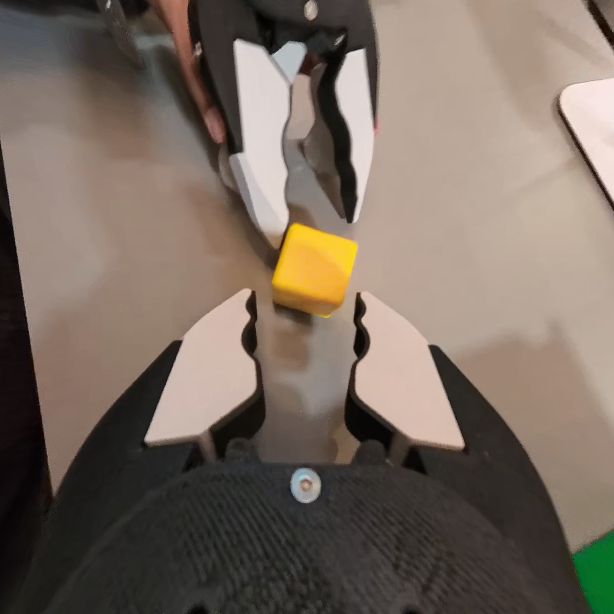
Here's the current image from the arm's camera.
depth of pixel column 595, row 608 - 136 mm
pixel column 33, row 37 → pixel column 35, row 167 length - 116 mm
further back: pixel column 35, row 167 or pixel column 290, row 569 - pixel column 35, row 167
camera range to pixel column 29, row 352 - 171 mm
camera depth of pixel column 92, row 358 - 160 mm
